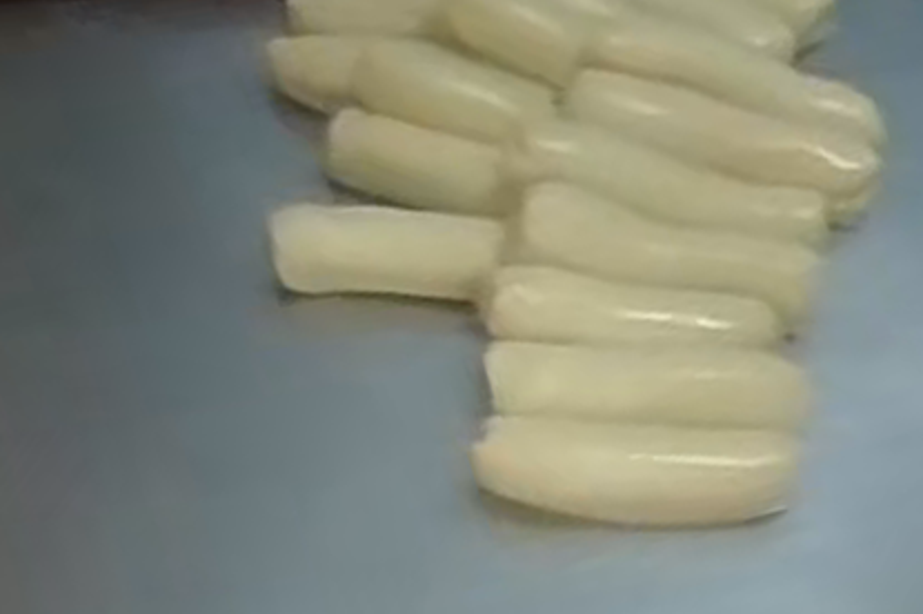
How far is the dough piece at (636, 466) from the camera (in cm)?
57.4
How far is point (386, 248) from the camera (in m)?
0.611
